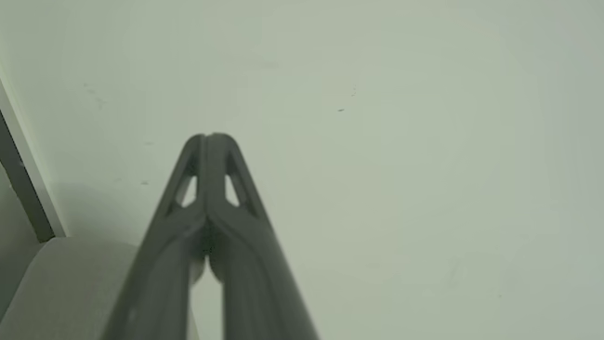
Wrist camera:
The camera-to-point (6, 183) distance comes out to 741 mm.
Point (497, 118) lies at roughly 684 mm from the camera.
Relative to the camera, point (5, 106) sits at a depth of 631 mm.
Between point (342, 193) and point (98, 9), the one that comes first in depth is point (98, 9).
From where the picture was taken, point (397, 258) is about 829 mm away.
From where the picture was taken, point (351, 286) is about 868 mm away.
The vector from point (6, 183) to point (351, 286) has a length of 659 mm.
